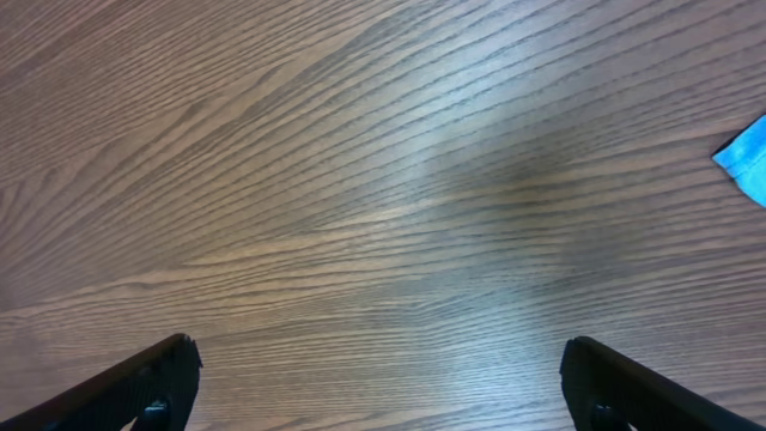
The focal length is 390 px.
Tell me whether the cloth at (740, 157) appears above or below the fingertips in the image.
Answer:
above
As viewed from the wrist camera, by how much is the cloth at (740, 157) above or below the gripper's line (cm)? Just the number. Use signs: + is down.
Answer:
-1.3
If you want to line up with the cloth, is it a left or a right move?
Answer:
right
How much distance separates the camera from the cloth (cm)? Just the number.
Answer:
20.7
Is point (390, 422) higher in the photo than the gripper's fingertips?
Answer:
no
